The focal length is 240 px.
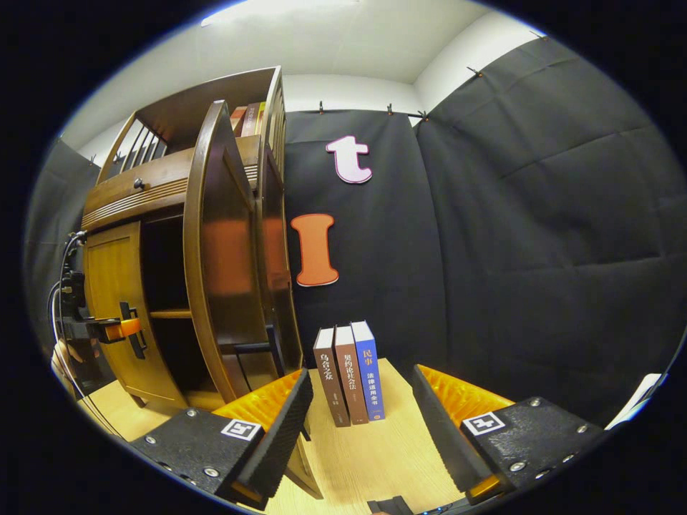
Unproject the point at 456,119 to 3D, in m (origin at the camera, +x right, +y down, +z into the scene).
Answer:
(0.530, -0.761, 0.811)

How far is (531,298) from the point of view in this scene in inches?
20.99

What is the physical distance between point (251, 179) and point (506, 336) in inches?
35.83

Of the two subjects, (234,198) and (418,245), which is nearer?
(234,198)

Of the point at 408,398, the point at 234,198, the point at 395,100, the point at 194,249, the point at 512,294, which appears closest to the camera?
the point at 194,249

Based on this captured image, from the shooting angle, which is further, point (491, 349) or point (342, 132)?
point (342, 132)

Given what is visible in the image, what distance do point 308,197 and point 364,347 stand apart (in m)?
0.771

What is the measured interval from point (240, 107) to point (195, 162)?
30.18 inches

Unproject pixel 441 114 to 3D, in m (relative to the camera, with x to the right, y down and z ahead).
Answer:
(0.506, -0.871, 0.909)

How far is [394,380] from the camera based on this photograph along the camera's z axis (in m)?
0.658

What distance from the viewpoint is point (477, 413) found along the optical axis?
0.064 meters

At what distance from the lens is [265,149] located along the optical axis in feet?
1.446

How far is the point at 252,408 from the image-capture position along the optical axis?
81 millimetres

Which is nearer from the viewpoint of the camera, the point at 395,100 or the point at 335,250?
the point at 335,250

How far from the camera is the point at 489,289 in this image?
0.711 metres

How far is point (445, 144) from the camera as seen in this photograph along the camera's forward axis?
0.919m

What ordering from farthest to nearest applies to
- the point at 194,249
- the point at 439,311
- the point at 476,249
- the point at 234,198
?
the point at 439,311
the point at 476,249
the point at 234,198
the point at 194,249

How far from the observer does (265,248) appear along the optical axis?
428 mm

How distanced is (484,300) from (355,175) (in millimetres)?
823

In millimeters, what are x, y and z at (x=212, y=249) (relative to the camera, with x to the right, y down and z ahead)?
(-88, -6, 136)

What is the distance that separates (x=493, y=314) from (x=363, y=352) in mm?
562

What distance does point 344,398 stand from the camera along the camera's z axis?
0.441 m

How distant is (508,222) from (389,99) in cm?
174.5
